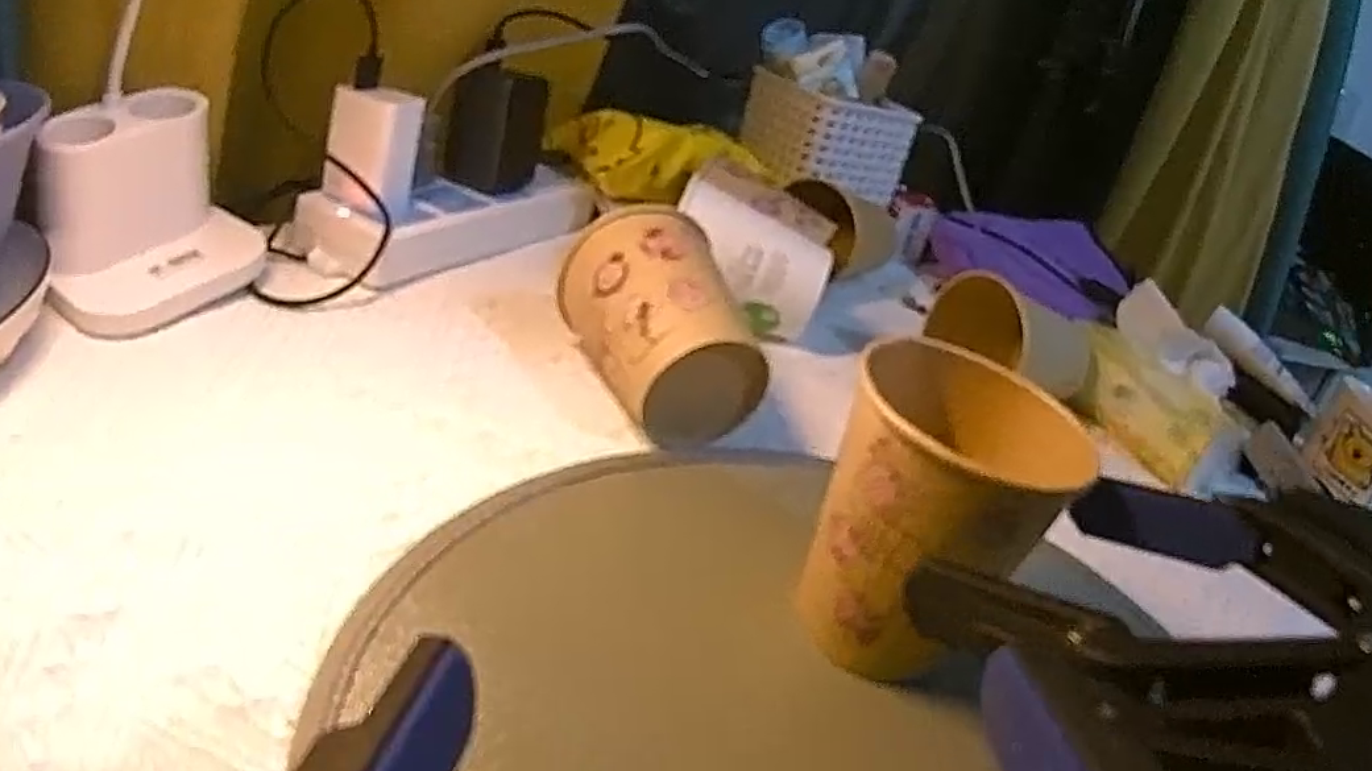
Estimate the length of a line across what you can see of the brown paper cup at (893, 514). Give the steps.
Real size ≈ 10.0 cm
Endpoints: (802, 620), (1015, 376)
Size in the image = √((1015 - 802)² + (620 - 376)²) = 324 px
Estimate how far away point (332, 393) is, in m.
0.278
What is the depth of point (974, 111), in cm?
113.9
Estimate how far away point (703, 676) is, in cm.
21.8
